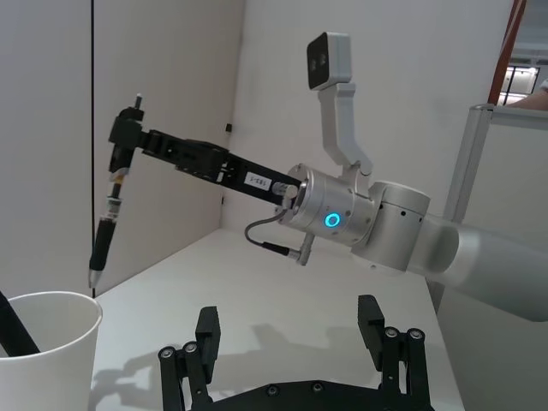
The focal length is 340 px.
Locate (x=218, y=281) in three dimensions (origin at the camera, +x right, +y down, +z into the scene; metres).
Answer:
(-0.101, 0.144, 0.600)

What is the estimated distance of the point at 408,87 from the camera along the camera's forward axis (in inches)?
26.51

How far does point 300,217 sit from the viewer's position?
0.279m

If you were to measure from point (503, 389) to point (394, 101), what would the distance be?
2.165 feet

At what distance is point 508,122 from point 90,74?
0.700 meters

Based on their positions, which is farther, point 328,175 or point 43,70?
point 43,70

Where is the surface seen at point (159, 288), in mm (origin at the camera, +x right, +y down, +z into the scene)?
(-184, 140, 533)

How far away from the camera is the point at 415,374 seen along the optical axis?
0.464 feet

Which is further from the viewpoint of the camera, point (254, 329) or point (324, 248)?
point (324, 248)

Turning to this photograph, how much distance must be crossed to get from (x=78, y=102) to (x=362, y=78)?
525 mm

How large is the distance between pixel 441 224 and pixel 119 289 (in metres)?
0.452

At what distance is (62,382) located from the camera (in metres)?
0.241

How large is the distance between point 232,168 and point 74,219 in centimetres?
28.7

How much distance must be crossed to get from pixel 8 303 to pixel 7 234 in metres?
0.120

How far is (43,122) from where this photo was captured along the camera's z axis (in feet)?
1.193

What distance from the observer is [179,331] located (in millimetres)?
443

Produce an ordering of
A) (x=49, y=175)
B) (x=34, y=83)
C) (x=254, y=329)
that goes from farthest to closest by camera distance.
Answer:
(x=254, y=329) → (x=49, y=175) → (x=34, y=83)

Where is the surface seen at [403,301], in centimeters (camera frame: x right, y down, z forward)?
(24.1, 19.1, 63.2)

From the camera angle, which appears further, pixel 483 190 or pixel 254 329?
pixel 483 190

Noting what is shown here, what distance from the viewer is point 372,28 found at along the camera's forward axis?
667mm

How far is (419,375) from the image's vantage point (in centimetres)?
14.1

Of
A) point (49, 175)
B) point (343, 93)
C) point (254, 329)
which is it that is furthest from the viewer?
point (254, 329)

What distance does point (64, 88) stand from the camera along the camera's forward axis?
1.248 feet
